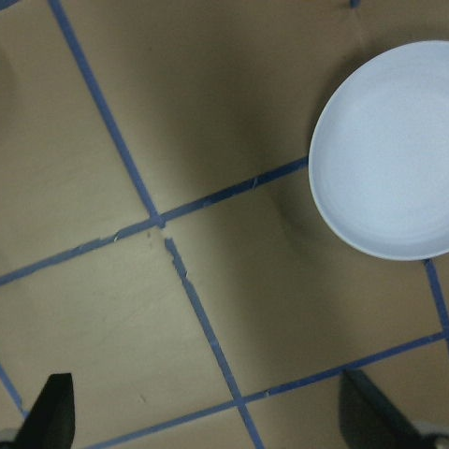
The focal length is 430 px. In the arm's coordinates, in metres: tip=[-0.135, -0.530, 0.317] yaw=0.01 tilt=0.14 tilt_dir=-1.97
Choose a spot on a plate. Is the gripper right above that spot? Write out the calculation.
Plate: at (387, 163)
Where the gripper would land: (198, 205)
Offset right in the image ≈ 0.195 m
Offset up in the image ≈ 0.043 m
Image right, in the arm's axes = (cos(yaw), sin(yaw)) = (cos(0.01), sin(0.01)) = (1.000, 0.010)
Image up, in the arm's axes = (-sin(yaw), cos(yaw)) = (-0.010, 1.000)
Move = offset right × image right + offset up × image up = 0.195 × (1.000, 0.010) + 0.043 × (-0.010, 1.000) = (0.195, 0.045) m
Goal = tip + move = (-0.135, -0.530) + (0.195, 0.045) = (0.060, -0.485) m
Length of the move = √(0.195² + 0.045²) = 0.200 m
Lined up (within 0.02 m)? 0.200 ≥ 0.02, so no
